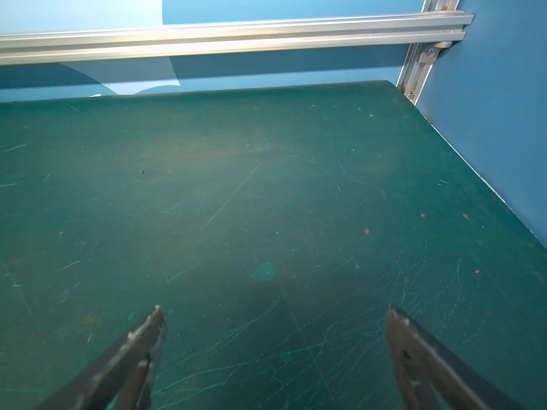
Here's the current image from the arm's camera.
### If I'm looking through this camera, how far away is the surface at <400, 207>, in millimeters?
About 240 millimeters.

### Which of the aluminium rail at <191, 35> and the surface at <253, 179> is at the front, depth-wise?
The surface at <253, 179>.

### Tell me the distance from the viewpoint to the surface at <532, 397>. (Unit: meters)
About 0.144 meters.

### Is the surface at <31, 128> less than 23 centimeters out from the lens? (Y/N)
N.

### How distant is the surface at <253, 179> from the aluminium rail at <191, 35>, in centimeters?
About 23.5 centimeters.

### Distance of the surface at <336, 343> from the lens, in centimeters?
About 16.2 centimeters.

